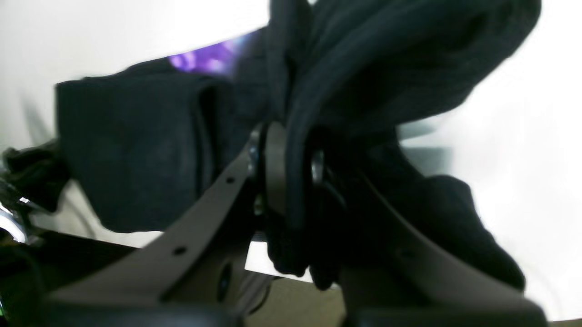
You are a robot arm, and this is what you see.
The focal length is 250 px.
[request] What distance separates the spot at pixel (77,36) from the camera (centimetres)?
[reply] 27.4
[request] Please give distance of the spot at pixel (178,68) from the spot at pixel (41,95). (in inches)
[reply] 9.6
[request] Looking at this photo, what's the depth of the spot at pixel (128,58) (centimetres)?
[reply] 25.8
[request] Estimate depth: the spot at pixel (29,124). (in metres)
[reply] 0.359
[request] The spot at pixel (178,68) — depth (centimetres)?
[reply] 23.9
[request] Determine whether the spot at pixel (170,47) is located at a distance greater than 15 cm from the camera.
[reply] yes
